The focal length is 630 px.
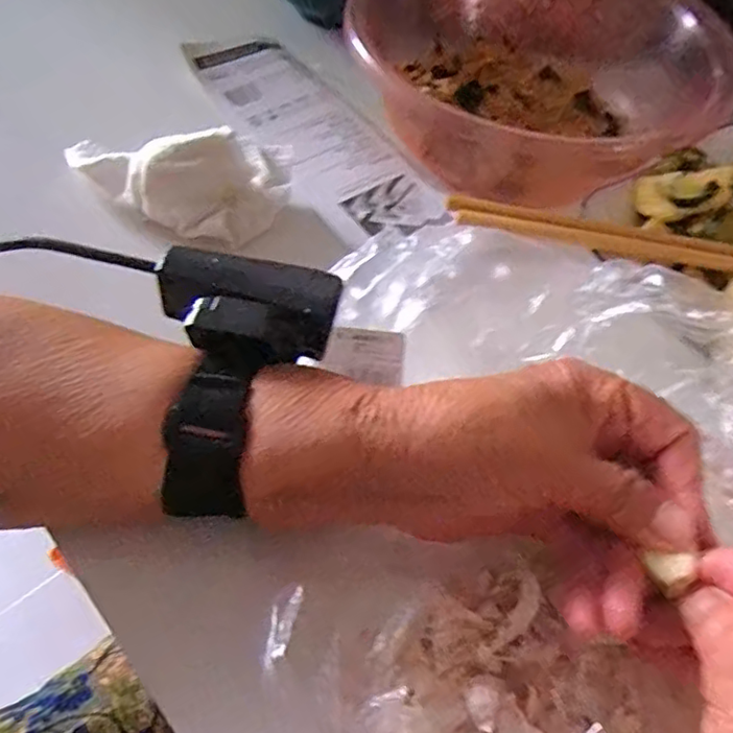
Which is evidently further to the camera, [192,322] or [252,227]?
[252,227]

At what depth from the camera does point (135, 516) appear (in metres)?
0.231

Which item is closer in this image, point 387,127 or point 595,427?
point 595,427

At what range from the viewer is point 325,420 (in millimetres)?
215

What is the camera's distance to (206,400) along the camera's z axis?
0.223 metres

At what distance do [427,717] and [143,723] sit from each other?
1.037 feet

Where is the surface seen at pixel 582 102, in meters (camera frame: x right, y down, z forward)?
(0.148, -0.181, 0.432)

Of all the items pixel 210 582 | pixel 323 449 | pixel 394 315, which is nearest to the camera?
pixel 323 449

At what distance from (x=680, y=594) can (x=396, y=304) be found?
0.161m

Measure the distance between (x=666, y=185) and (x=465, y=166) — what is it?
0.113m

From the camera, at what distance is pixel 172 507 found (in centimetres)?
23.1

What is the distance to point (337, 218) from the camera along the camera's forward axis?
372mm

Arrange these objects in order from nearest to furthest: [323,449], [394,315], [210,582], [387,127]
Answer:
[323,449], [210,582], [394,315], [387,127]

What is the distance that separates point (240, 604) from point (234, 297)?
117mm

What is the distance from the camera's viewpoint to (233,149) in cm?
34.2

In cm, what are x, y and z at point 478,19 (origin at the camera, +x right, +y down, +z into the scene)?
(7.9, -24.4, 44.2)

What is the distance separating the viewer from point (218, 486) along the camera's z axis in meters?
0.228

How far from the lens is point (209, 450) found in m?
0.221

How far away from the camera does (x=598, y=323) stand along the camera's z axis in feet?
0.832

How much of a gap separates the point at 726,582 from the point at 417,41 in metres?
0.367

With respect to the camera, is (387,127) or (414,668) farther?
(387,127)

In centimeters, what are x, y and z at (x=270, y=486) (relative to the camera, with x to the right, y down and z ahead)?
(-3.4, 4.3, 22.4)

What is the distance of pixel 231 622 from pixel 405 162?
0.279 meters
